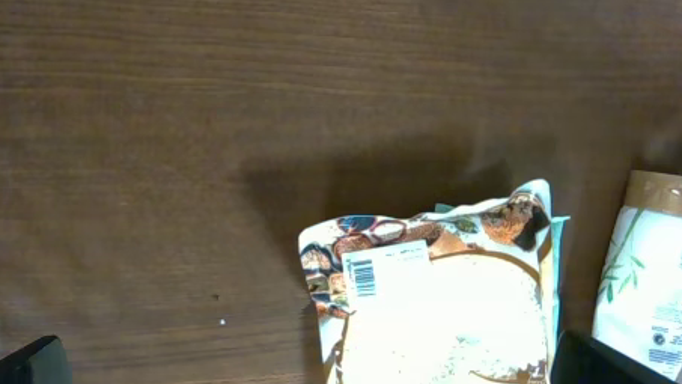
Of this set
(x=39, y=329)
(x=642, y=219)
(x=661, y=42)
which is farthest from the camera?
(x=661, y=42)

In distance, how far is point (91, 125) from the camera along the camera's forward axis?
10.74 inches

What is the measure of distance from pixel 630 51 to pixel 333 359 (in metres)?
0.295

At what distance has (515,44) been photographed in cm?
33.2

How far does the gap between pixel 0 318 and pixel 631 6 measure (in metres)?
0.455

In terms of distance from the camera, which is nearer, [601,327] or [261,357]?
[261,357]

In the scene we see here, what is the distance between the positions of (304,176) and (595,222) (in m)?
0.213

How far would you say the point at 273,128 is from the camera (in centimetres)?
29.8

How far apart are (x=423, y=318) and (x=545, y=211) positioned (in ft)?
0.317

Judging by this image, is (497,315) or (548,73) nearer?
(497,315)

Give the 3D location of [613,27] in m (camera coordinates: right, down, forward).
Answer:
(0.189, -0.114, 0.349)

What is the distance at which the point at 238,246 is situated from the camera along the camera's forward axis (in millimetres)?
299

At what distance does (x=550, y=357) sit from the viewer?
304mm

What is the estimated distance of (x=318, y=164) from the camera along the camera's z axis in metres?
0.307

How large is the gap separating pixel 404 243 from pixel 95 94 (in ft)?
0.645

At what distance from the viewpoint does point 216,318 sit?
0.981 feet

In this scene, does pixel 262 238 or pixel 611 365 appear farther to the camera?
pixel 262 238

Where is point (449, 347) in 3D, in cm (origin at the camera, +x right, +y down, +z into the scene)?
(6.6, 9.6, 30.7)

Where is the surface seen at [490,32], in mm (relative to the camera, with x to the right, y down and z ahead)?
(98, -105, 327)

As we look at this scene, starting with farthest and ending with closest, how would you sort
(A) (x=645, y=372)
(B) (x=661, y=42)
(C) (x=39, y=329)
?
(B) (x=661, y=42), (C) (x=39, y=329), (A) (x=645, y=372)

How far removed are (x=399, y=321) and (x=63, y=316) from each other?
199 mm

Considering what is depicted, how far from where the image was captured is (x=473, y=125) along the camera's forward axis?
33.0 cm

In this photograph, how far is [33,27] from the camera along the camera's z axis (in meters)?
0.262
